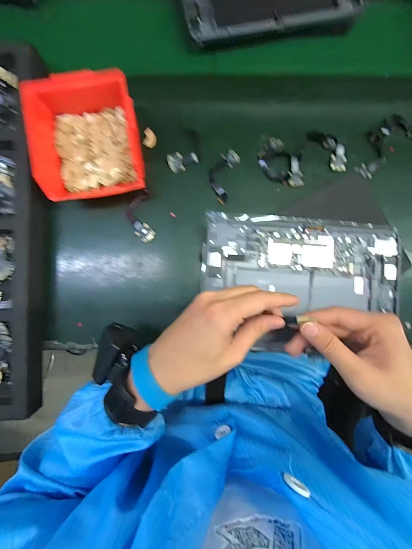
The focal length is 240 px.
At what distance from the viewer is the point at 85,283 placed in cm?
33.6

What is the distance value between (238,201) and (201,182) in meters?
0.060

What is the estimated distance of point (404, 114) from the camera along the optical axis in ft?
1.154

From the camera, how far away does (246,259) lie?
322 mm

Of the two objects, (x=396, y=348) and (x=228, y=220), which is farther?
(x=228, y=220)

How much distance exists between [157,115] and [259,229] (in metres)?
0.218

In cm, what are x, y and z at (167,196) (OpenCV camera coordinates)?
(-5.6, -11.2, 35.1)

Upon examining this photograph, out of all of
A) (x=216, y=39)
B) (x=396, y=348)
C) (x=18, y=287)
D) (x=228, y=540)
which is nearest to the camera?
(x=228, y=540)

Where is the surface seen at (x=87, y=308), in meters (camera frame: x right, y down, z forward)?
(-0.163, 0.047, 0.337)

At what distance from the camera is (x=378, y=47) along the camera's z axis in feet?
1.319

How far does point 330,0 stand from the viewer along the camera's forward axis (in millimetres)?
346

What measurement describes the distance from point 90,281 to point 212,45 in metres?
0.377

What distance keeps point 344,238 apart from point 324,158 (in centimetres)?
12.1

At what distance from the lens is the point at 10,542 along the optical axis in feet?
0.644

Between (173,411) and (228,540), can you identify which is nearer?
(228,540)

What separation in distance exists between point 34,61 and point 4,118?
88mm

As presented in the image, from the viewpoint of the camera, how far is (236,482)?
24.3cm

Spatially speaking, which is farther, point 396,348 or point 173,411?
point 173,411

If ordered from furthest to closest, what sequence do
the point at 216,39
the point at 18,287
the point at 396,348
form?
1. the point at 216,39
2. the point at 18,287
3. the point at 396,348

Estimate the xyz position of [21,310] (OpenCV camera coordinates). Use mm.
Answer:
(-230, 44, 304)

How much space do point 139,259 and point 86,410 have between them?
0.613 ft

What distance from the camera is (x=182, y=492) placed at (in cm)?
20.0

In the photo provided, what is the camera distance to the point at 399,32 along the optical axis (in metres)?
0.379
